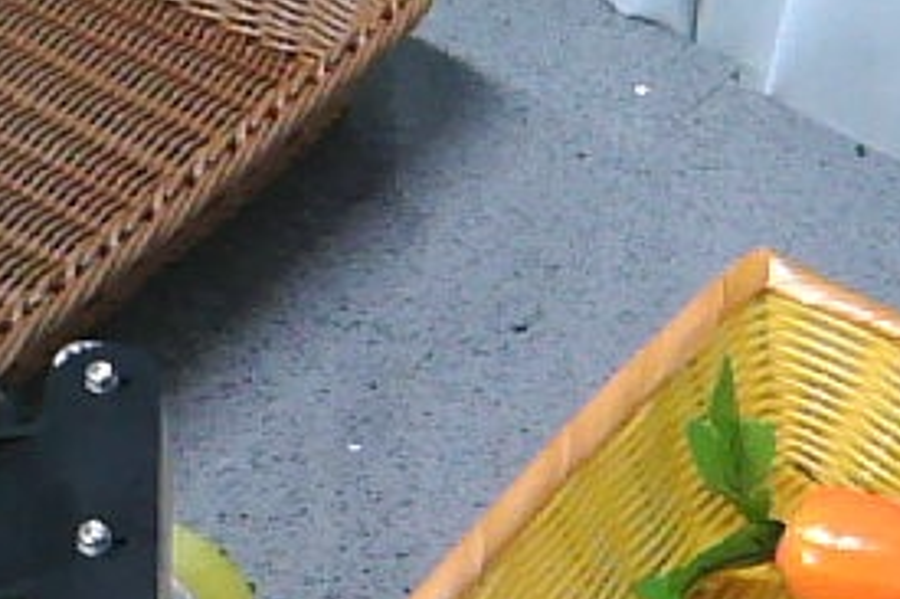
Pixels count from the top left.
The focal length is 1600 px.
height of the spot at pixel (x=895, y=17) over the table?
It's 78 mm up.
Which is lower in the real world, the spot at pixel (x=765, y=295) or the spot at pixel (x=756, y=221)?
It's the spot at pixel (x=756, y=221).
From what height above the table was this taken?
It's 438 mm up.
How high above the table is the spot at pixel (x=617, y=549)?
Its height is 32 mm.
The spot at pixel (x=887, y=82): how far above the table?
It's 43 mm up.
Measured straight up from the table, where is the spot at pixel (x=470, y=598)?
Its height is 61 mm.
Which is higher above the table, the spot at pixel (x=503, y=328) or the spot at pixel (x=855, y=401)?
It's the spot at pixel (x=855, y=401).
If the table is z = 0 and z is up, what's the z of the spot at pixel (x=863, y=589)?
Its height is 37 mm.
